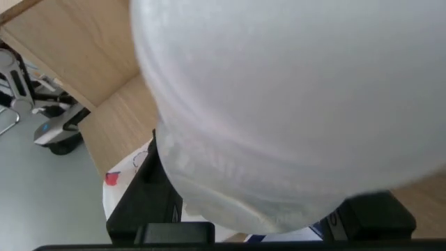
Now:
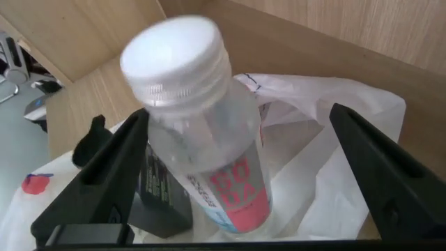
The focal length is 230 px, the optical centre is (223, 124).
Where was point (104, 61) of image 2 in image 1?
[120, 85]
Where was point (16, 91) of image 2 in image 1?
[17, 119]
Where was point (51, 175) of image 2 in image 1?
[119, 172]
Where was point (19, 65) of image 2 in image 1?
[24, 94]
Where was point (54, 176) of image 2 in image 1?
[121, 173]
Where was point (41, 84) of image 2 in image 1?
[44, 109]
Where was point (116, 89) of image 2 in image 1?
[137, 108]
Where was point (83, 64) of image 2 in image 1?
[104, 90]
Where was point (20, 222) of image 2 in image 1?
[111, 202]
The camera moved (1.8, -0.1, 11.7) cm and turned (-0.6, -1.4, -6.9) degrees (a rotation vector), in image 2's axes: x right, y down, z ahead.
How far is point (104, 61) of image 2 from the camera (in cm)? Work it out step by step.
Match in image 1: (120, 85)
Lens distortion: small
With the camera's turn undone = (120, 85) rotated by (0.6, 1.4, 6.9) degrees = (132, 71)
Disparity in x = 132 − 104 = 28 px
Pixels from centre = 132 − 223 = -91 px
Depth = (focal length × move right − pixels from centre × move ahead) ÷ disparity = (230 × 1.8 − (-91) × 11.7) ÷ 28 = (414 − (-1064.7)) ÷ 28 = 1478.7 ÷ 28 = 52.8 cm
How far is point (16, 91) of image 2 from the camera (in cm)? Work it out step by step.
Match in image 1: (17, 119)
Lens distortion: small
With the camera's turn undone = (17, 119) rotated by (0.6, 1.4, 6.9) degrees = (29, 93)
Disparity in x = 29 − 16 = 13 px
Pixels from centre = 29 − 223 = -194 px
Depth = (focal length × move right − pixels from centre × move ahead) ÷ disparity = (230 × 1.8 − (-194) × 11.7) ÷ 13 = (414 − (-2269.8)) ÷ 13 = 2683.8 ÷ 13 = 206.4 cm
